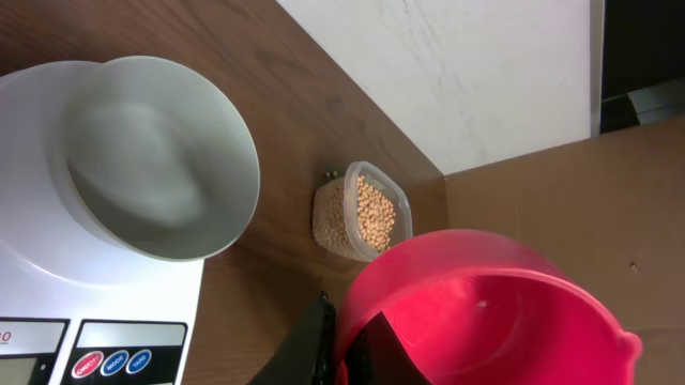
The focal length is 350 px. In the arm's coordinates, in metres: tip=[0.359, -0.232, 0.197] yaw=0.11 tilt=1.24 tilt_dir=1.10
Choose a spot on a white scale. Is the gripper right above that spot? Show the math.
White scale: pixel (99, 303)
Where the gripper would land: (49, 334)
Error right in the image ≈ 0.017 m
Error up in the image ≈ 0.018 m
Image right, in the arm's axes = (cos(yaw), sin(yaw)) = (cos(0.11), sin(0.11)) = (0.994, 0.110)
Image up, in the arm's axes = (-sin(yaw), cos(yaw)) = (-0.110, 0.994)
Move = error right × image right + error up × image up = 0.017 × (0.994, 0.110) + 0.018 × (-0.110, 0.994) = (0.015, 0.020) m
New position = tip + move = (0.359, -0.232) + (0.015, 0.020) = (0.374, -0.212) m
Distance to move = √(0.015² + 0.020²) = 0.025 m
Lined up (within 0.02 m)? 0.025 ≥ 0.02, so no
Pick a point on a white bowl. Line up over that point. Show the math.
White bowl: pixel (163, 164)
Where the gripper would land: (49, 334)
Error right in the image ≈ 0.021 m
Error up in the image ≈ 0.108 m
Image right, in the arm's axes = (cos(yaw), sin(yaw)) = (cos(0.11), sin(0.11)) = (0.994, 0.110)
Image up, in the arm's axes = (-sin(yaw), cos(yaw)) = (-0.110, 0.994)
Move = error right × image right + error up × image up = 0.021 × (0.994, 0.110) + 0.108 × (-0.110, 0.994) = (0.009, 0.110) m
New position = tip + move = (0.359, -0.232) + (0.009, 0.110) = (0.368, -0.122) m
Distance to move = √(0.009² + 0.110²) = 0.110 m
Lined up before moving (within 0.02 m)? 0.110 ≥ 0.02, so no
